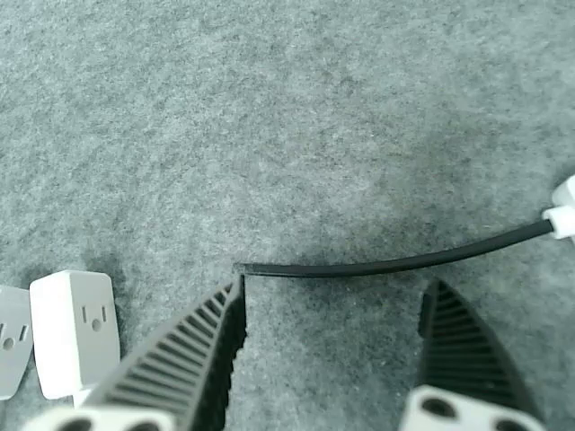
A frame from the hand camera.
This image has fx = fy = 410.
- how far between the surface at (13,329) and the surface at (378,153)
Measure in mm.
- Estimated: 164 mm.
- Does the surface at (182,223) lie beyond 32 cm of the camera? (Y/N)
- N
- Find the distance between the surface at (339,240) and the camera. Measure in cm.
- Somewhere near 16.2 cm.
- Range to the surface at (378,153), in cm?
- The camera is 16.8 cm from the surface at (378,153).
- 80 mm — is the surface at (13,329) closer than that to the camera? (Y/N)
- N
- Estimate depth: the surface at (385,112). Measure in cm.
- About 17.2 cm.
